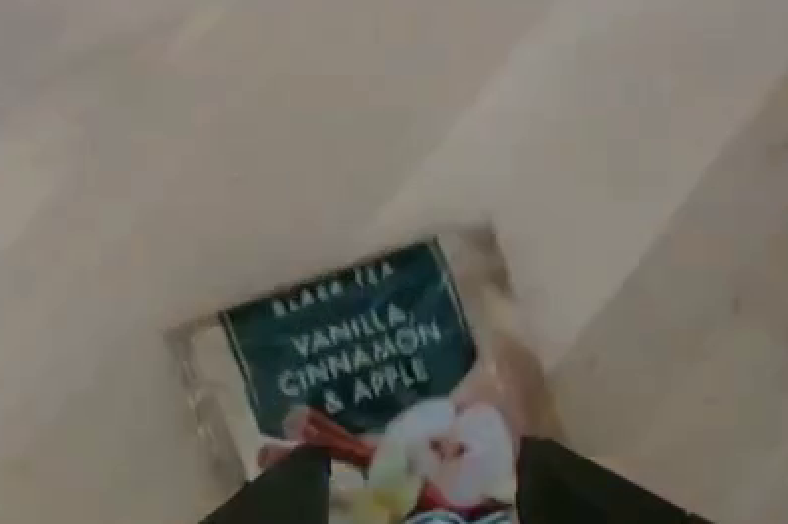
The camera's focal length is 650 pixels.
Operator: Euclidean distance, fingertips → the tea sachet at (x=384, y=447)?
Robot: 0.8 cm
